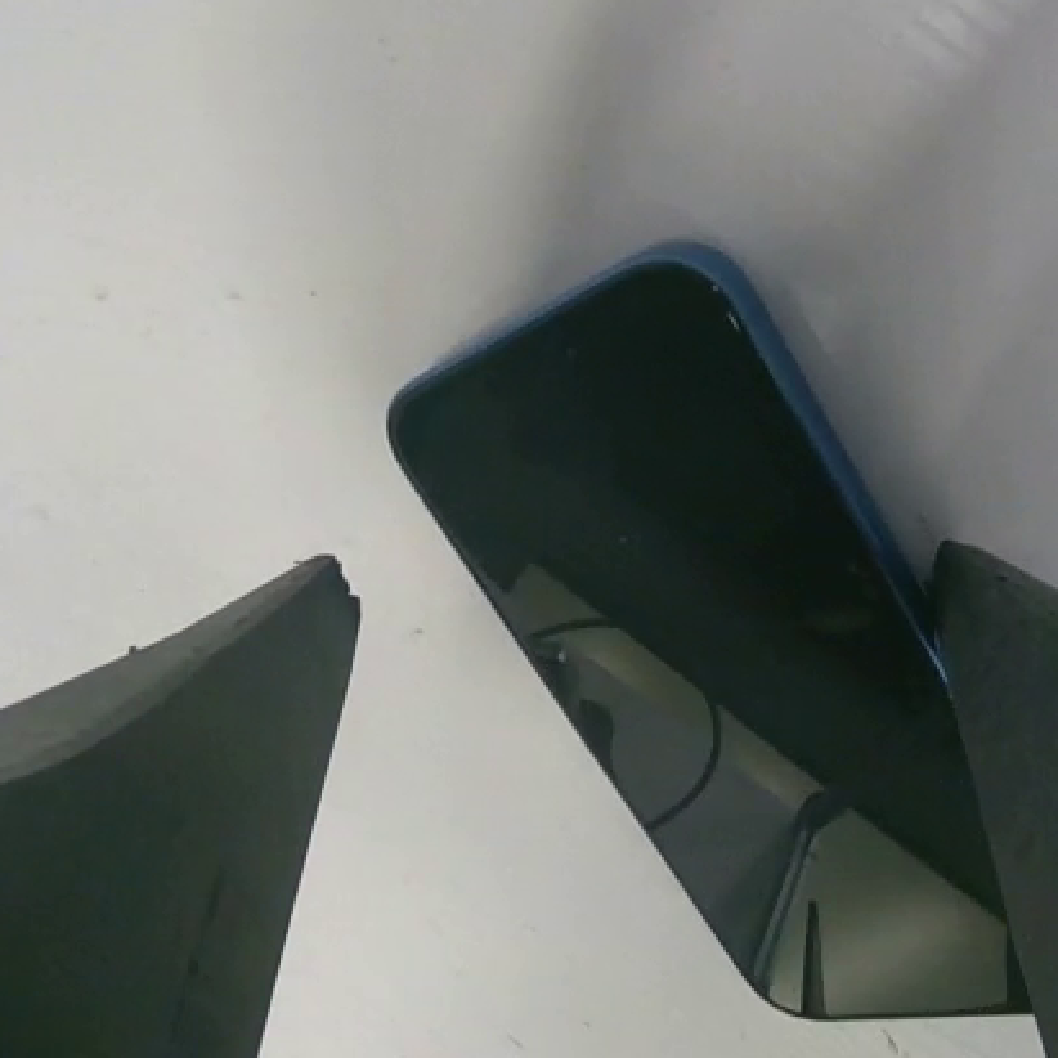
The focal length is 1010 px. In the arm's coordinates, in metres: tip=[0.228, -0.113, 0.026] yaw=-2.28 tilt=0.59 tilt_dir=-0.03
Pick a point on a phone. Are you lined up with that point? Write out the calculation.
Phone: at (631, 464)
Where the gripper would land: (667, 545)
Gap right in the picture ≈ -0.006 m
Gap up in the picture ≈ 0.013 m
Picture right, in the arm's axes = (cos(yaw), sin(yaw)) = (cos(-2.28), sin(-2.28)) = (-0.651, -0.759)
Picture up, in the arm's axes = (-sin(yaw), cos(yaw)) = (0.759, -0.651)
Move = gap right × picture right + gap up × picture up = -0.006 × (-0.651, -0.759) + 0.013 × (0.759, -0.651) = (0.014, -0.004) m
Goal = tip + move = (0.228, -0.113) + (0.014, -0.004) = (0.242, -0.117) m
Length of the move = √(0.014² + (-0.004)²) = 0.015 m
Lined up (within 0.02 m)? 0.015 < 0.02, so yes
